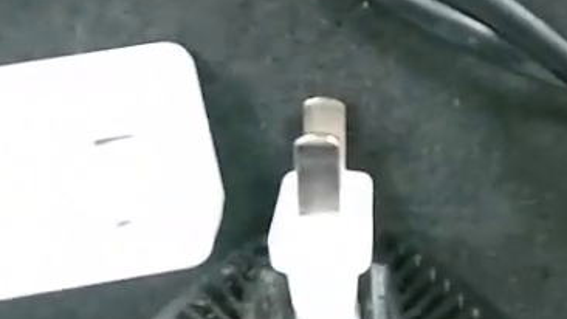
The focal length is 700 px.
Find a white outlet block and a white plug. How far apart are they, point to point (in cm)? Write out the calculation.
White outlet block: at (59, 174), depth ≈ 9.3 cm
White plug: at (319, 240), depth ≈ 10.5 cm
Gap across the image ≈ 3.5 cm
Depth gap = 10.5 - 9.3 = 1.2 cm
Straight-line distance = √(gap across the image² + depth gap²) = √(3.5² + 1.2²) = 3.7 cm
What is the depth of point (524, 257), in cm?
12.8
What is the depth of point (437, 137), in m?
0.117
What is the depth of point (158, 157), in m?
0.094
